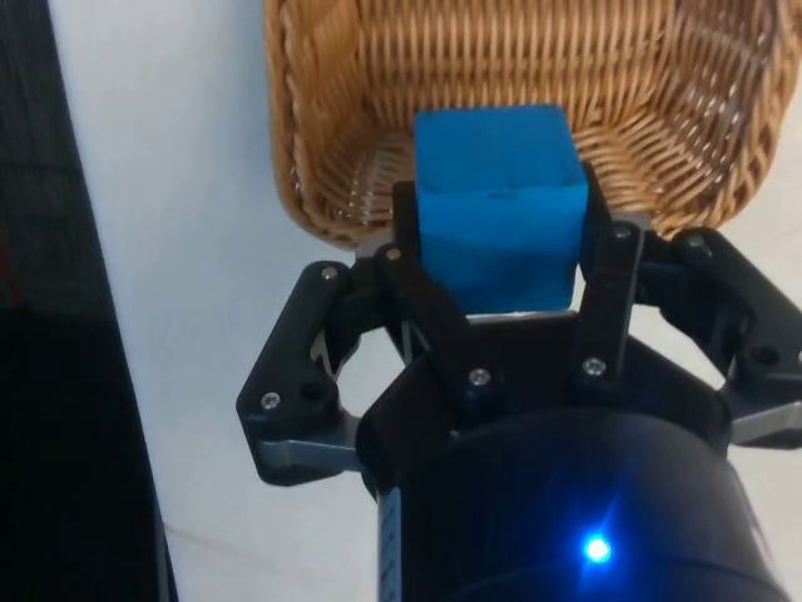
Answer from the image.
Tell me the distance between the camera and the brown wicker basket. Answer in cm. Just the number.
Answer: 32.0
